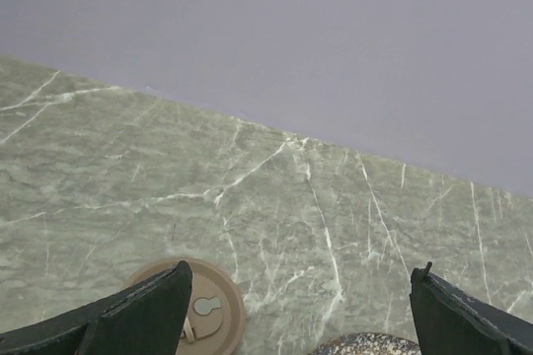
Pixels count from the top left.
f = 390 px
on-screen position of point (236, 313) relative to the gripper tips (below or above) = below
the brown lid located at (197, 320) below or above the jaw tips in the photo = below
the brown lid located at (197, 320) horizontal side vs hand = left
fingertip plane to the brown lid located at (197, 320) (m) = 0.08
